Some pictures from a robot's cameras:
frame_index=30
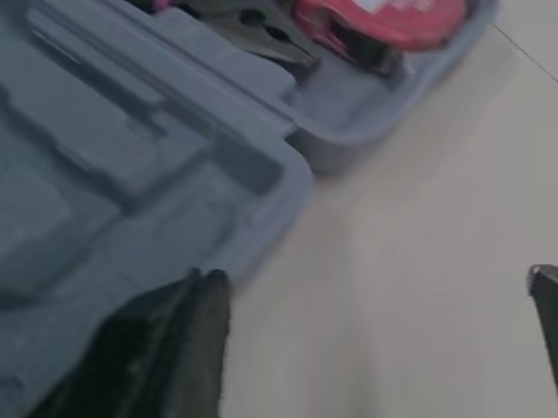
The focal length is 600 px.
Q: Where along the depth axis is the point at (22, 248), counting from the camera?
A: It's about 14.3 cm away.
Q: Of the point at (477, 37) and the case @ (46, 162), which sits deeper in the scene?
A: The point at (477, 37) sits farther back.
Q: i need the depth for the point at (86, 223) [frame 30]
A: It's about 15.7 cm away.
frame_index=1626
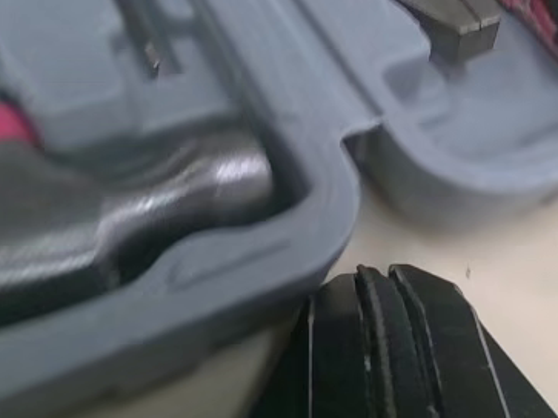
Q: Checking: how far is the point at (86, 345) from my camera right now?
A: It's 6.7 cm away.
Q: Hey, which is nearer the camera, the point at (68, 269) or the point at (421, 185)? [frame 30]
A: The point at (68, 269) is in front.
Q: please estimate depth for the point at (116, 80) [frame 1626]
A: Its depth is about 9.7 cm.
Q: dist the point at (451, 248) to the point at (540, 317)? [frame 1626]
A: Estimated: 1.9 cm.
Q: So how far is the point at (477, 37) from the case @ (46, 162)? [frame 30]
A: Around 16.6 cm, point to point.
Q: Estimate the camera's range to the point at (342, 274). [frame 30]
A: The depth is 16.9 cm.
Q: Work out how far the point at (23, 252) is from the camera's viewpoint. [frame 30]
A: Estimated at 14.3 cm.
